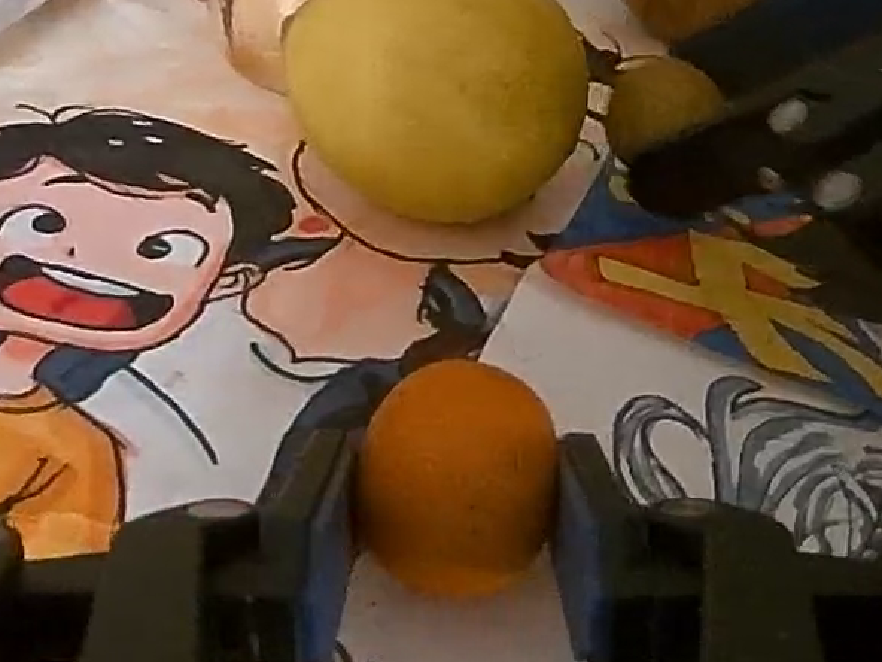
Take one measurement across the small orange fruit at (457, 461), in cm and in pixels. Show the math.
Real span: about 3.2 cm
Edges: (449, 599), (464, 357)
Apparent span = sqrt((464 - 449)^2 + (599 - 357)^2) = 242 px
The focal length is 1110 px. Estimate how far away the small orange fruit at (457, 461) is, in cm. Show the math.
Distance = focal length * real span / apparent span = 1110 * 3.2 / 242 = 14.7 cm
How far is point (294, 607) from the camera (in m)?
0.100
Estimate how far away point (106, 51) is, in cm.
26.0
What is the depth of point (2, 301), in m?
0.196
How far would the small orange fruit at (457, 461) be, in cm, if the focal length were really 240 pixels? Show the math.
Distance = focal length * real span / apparent span = 240 * 3.2 / 242 = 3.2 cm
